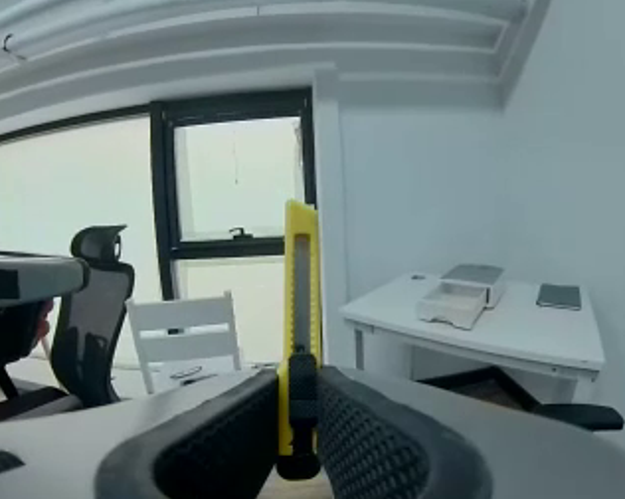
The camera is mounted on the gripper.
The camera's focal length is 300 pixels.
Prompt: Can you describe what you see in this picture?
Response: A gripper holds a yellow utility knife upright in a white room with a large window, a couple of chairs and a table with a drawer box on it.

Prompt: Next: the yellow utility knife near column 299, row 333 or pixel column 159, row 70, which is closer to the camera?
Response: the yellow utility knife near column 299, row 333

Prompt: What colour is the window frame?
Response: Black

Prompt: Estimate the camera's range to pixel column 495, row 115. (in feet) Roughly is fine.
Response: 5 ft

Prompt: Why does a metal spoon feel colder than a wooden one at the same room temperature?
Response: Metal conducts heat away from your hand faster than wood does.

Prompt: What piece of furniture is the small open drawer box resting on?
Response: A white table

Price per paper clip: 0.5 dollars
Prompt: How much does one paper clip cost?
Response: 0.5 dollars

